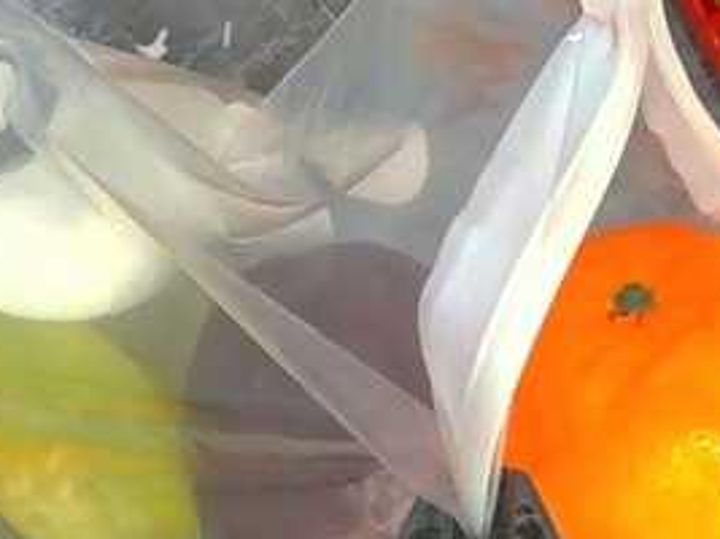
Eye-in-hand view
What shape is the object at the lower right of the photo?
It is rounded, like a ball.
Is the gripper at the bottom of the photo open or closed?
The gripper looks closed, with its tips pinched together.
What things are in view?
clear plastic bag, orange citrus fruit, yellow-green item, purple item, white item, dark gripper tips
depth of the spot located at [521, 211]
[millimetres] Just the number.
134
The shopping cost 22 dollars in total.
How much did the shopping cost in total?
The shopping cost 22 dollars.
